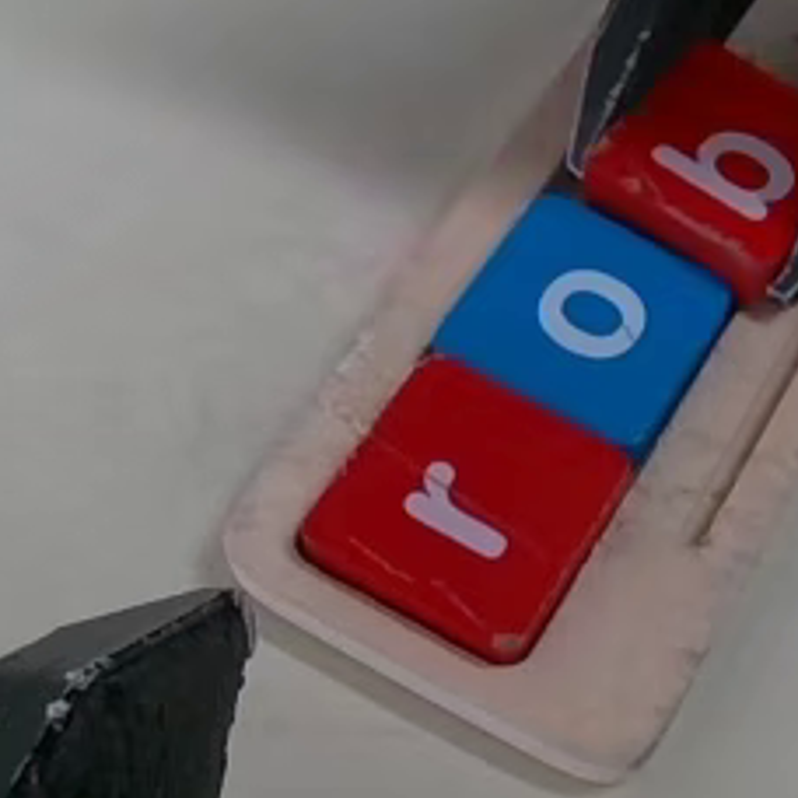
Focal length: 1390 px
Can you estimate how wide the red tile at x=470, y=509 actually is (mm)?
Around 32 mm across.
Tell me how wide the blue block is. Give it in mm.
About 32 mm across.
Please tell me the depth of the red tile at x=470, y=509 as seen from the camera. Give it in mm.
174 mm, roughly.
